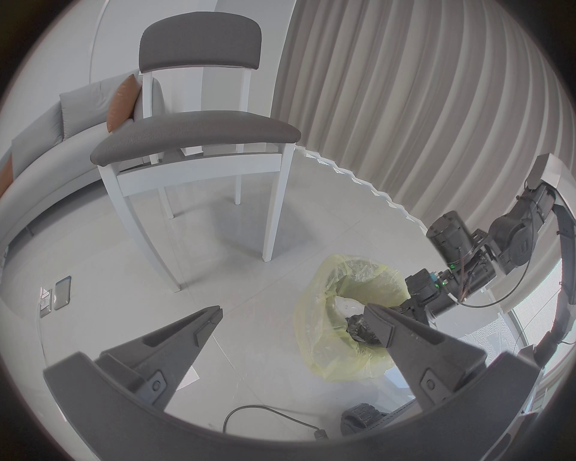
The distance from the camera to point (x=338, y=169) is 1.463m.
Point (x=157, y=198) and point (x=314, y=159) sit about 1.423m from each other.
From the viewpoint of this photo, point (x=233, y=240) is 0.608m away.
